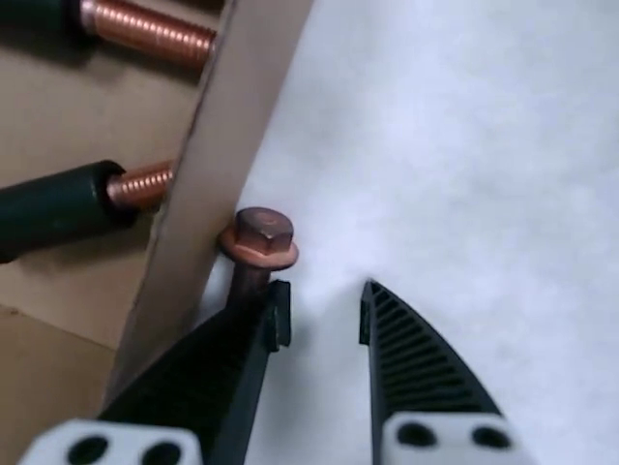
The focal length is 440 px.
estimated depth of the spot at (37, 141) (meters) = 0.120
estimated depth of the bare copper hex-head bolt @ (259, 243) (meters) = 0.104
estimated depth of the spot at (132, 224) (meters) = 0.116
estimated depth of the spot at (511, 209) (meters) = 0.111
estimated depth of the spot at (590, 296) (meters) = 0.115
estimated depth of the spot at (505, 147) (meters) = 0.108
